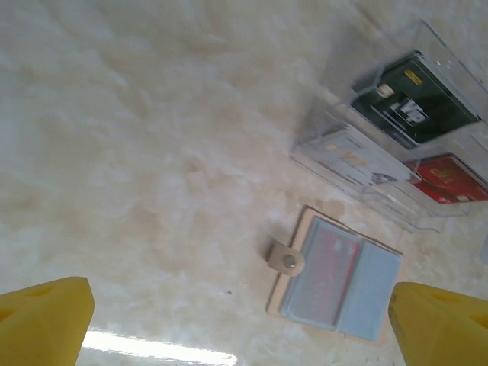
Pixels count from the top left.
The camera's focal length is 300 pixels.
From the wrist camera view, how far is the pale card at (354, 156) from the fingertips? (in centimetres)
=> Approx. 20.5 centimeters.
